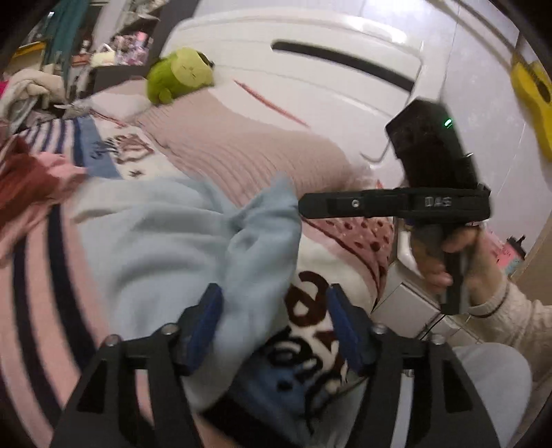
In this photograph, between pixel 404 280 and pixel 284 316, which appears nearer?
pixel 284 316

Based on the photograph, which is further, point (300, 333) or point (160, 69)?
point (160, 69)

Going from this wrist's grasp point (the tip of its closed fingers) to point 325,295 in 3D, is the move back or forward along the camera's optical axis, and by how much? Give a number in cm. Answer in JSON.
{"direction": "forward", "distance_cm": 9.8}

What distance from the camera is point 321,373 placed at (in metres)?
0.155

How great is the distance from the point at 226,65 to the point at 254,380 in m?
1.023

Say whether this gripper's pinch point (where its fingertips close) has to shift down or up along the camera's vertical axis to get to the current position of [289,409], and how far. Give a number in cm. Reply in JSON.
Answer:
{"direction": "down", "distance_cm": 10.3}

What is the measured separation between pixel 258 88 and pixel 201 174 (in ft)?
1.871

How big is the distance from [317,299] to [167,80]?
72.4 centimetres

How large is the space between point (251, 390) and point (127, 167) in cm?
41.6

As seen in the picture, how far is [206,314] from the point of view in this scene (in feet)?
0.307

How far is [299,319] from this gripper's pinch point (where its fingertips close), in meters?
0.087

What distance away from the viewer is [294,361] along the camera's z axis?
0.159 m

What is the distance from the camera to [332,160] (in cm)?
35.5

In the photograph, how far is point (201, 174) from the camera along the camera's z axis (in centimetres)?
31.9

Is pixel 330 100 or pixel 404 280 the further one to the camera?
pixel 330 100

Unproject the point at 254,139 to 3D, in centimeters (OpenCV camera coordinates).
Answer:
(-3.6, -15.9, 33.3)

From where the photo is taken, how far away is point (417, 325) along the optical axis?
416 mm

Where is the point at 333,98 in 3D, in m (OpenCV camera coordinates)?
(0.186, -0.431, 0.561)

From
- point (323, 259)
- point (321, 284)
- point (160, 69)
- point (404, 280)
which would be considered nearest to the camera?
point (321, 284)

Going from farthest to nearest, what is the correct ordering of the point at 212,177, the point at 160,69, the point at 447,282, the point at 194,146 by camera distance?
the point at 160,69, the point at 194,146, the point at 212,177, the point at 447,282

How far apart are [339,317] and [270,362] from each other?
9.6cm

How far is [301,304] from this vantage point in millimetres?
212

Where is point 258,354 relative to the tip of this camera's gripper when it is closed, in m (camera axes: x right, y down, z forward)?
(-0.014, 0.067, 0.025)

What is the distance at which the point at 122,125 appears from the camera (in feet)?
1.646

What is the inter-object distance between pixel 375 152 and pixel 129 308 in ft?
2.192

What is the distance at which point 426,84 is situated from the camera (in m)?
0.392

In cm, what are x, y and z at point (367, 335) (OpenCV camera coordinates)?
(3.9, 4.3, 7.5)
